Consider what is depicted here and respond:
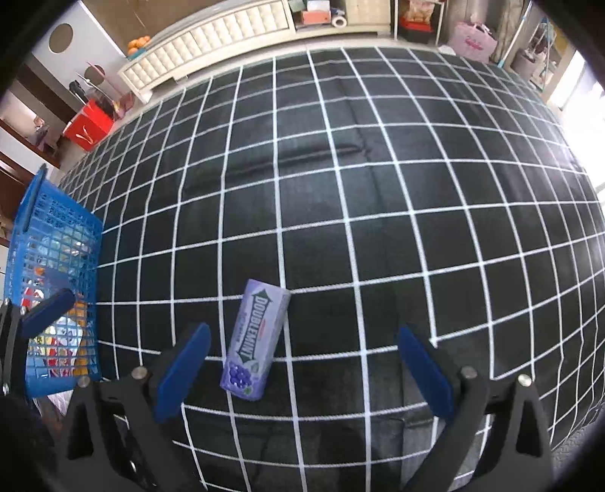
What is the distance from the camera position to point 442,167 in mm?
167

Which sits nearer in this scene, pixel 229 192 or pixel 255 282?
pixel 255 282

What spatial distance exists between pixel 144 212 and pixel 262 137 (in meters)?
0.16

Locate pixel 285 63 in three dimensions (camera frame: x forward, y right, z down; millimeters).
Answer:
(243, -25, -273)

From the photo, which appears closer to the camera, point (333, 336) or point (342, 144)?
point (333, 336)

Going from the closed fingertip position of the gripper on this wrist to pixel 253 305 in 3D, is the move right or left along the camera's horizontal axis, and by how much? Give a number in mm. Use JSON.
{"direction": "left", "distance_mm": 34}

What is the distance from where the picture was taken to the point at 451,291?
144mm

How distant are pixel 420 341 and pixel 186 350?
97 mm

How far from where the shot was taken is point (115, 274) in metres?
0.20

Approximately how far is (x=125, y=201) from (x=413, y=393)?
0.37m

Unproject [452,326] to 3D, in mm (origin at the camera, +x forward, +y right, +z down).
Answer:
(137, 108, 51)

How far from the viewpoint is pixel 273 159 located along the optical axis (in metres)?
0.20

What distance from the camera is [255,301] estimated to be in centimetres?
14.8

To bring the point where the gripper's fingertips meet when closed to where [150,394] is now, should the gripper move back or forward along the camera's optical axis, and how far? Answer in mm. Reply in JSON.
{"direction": "back", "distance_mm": 73}

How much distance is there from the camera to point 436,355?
2.96 inches

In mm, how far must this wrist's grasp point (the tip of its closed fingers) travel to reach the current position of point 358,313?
44

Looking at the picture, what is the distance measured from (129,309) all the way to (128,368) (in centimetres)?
6.6

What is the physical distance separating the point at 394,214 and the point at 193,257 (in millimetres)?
171

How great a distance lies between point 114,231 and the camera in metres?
0.22

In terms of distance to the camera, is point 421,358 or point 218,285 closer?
point 421,358

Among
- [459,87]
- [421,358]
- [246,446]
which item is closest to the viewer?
[421,358]

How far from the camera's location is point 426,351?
7.9cm

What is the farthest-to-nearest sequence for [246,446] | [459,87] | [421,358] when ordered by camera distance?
[459,87], [246,446], [421,358]

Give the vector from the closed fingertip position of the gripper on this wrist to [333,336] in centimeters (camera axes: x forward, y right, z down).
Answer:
(2.3, 1.9, 1.8)

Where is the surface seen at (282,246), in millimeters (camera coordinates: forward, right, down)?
(175, -16, -8)

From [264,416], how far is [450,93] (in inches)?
15.20

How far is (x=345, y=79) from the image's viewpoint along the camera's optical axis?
213mm
